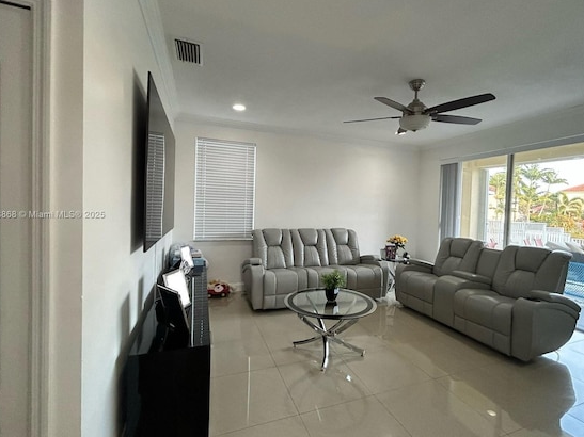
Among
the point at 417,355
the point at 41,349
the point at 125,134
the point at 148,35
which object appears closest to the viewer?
the point at 41,349

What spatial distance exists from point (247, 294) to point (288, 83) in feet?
9.42

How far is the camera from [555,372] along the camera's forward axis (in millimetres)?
2424

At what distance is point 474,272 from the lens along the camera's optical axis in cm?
355

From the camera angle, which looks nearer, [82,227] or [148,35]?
[82,227]

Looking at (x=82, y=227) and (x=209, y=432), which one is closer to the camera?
(x=82, y=227)

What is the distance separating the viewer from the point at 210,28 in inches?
84.7

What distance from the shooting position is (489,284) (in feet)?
10.8

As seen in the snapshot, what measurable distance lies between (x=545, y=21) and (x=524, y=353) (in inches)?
102

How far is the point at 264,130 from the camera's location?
475 cm

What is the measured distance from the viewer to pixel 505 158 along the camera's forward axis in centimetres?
427

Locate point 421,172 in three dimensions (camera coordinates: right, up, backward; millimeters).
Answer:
(2619, 938, -5758)

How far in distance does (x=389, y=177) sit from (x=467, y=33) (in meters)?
3.67

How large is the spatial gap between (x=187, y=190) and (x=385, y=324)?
130 inches

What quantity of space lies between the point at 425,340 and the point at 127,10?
357 centimetres

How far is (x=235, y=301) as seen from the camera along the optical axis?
4279 mm

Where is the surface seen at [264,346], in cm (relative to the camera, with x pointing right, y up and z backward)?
(-26, -125, -288)

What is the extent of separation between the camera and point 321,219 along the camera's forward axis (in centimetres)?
516

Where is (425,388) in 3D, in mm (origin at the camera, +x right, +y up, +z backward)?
(1028, -1304, -2202)

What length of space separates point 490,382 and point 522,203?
2916mm

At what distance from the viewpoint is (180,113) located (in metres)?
4.25

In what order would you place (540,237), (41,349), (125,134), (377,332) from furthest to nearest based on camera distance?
1. (540,237)
2. (377,332)
3. (125,134)
4. (41,349)
